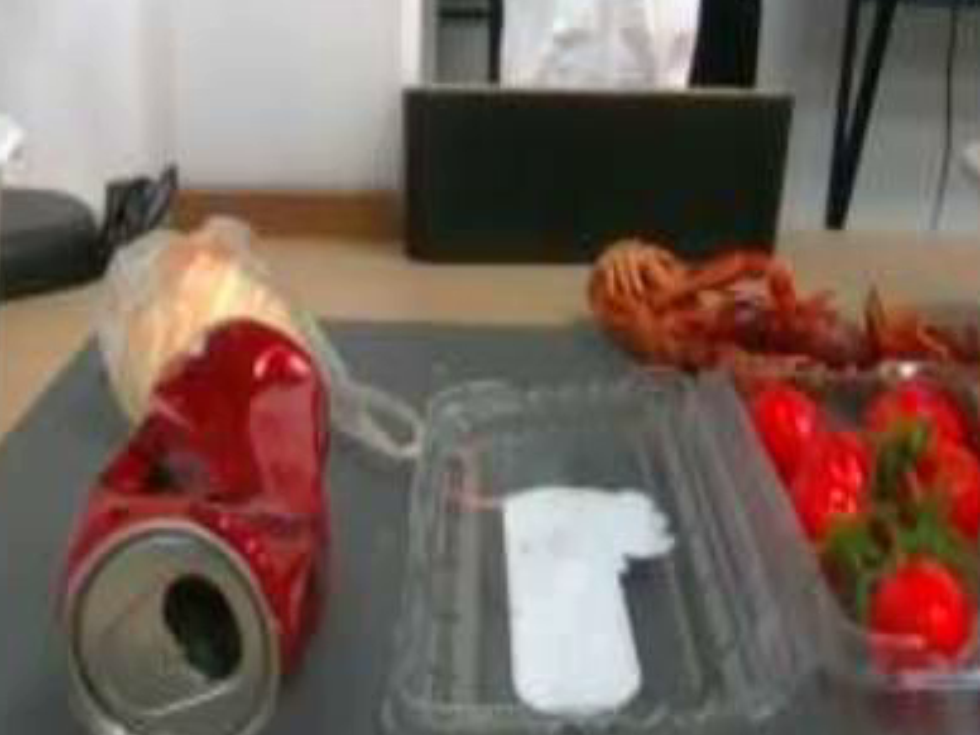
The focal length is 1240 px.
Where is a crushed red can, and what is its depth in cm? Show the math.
Position in the image: (198, 554)
Edges: (87, 503), (321, 591)
Apparent size = sqrt((321 - 87)**2 + (591 - 503)**2) = 250 px
Real size ~ 6.1 cm
Depth = focal length * real size / apparent size = 1240 * 6.1 / 250 = 30.3 cm
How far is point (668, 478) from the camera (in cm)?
43.1
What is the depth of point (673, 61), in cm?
77.7
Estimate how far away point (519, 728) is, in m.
0.31
